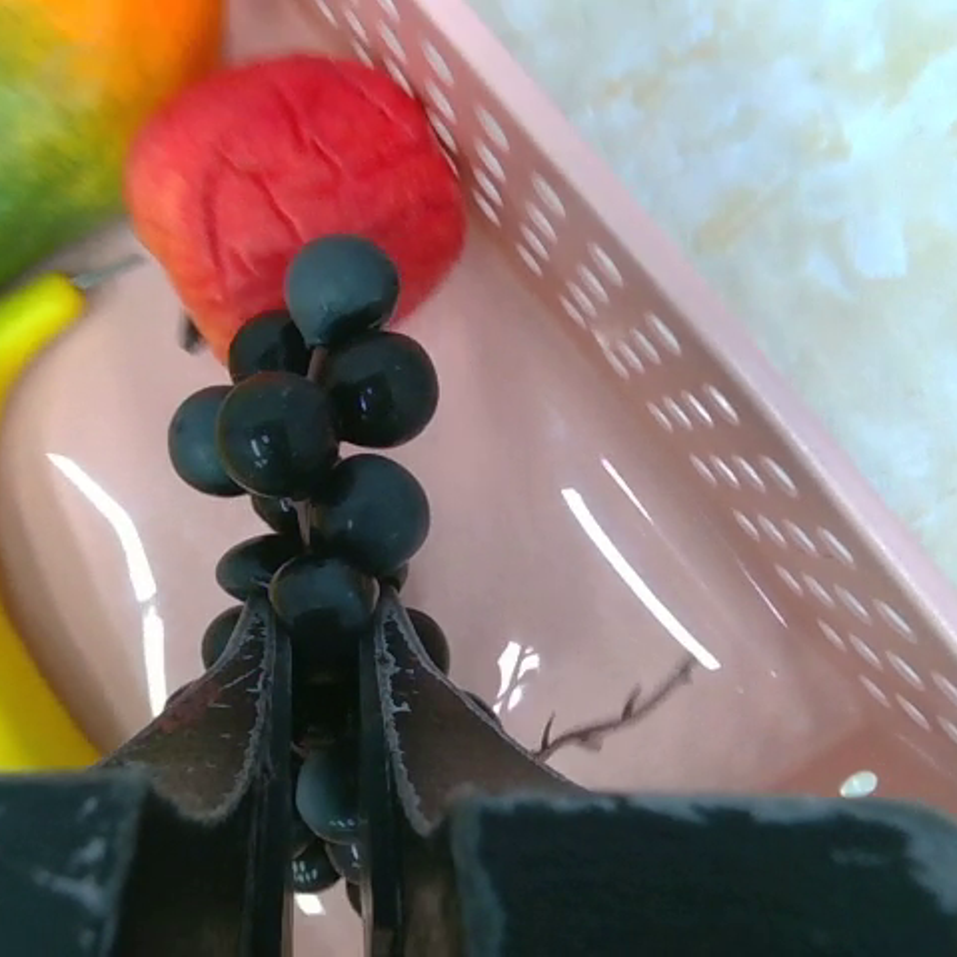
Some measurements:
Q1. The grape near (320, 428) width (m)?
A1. 0.017 m

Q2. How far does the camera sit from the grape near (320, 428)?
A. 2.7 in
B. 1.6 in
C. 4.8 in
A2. C

